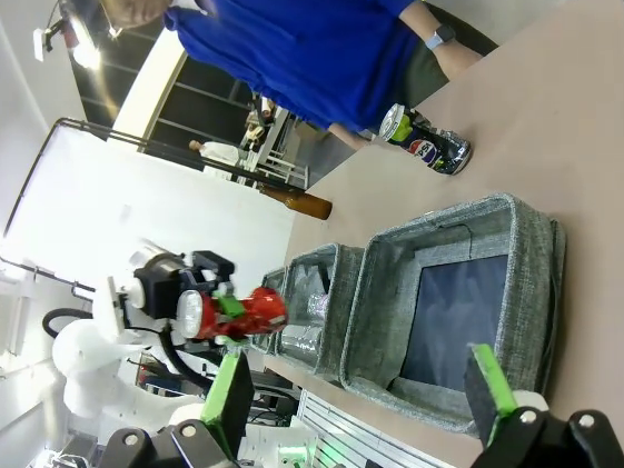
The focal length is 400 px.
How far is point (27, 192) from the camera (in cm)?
170.3
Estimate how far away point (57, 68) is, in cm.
260.0
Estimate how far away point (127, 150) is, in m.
2.106
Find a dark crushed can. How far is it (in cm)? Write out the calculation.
Pixel: (444, 151)
Endpoints: (386, 117), (465, 164)
Apparent span = sqrt((465 - 386)^2 + (164 - 117)^2) = 92 px
Actual span: about 13.2 cm
Depth = focal length * actual span / apparent span = 400 * 13.2 / 92 = 57.4 cm
